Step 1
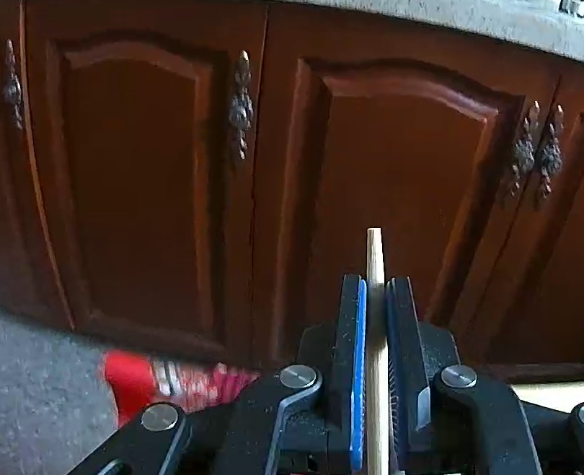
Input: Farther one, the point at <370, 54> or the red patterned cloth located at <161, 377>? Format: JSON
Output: {"value": "point at <370, 54>"}
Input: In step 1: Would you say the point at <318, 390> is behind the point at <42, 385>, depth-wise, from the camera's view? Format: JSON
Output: {"value": false}
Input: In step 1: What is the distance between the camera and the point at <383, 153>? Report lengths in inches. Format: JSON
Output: {"value_in": 23.5}
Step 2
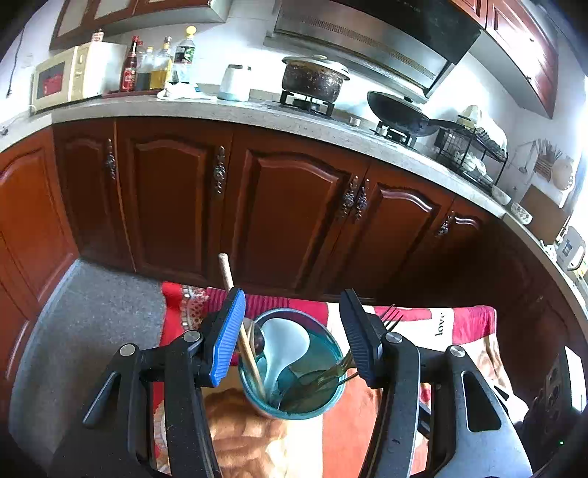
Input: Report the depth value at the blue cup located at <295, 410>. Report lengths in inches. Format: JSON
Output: {"value_in": 7.3}
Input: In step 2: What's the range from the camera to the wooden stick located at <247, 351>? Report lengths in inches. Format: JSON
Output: {"value_in": 6.9}
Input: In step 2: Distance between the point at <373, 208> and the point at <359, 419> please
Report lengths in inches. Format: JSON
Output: {"value_in": 24.5}
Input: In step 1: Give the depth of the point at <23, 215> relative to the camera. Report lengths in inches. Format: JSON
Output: {"value_in": 29.6}
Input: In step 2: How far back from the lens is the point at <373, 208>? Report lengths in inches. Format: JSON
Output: {"value_in": 28.3}
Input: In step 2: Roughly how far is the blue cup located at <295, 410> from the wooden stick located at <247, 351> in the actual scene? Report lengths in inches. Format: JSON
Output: {"value_in": 3.6}
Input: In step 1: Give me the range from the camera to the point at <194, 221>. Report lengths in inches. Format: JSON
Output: {"value_in": 27.8}
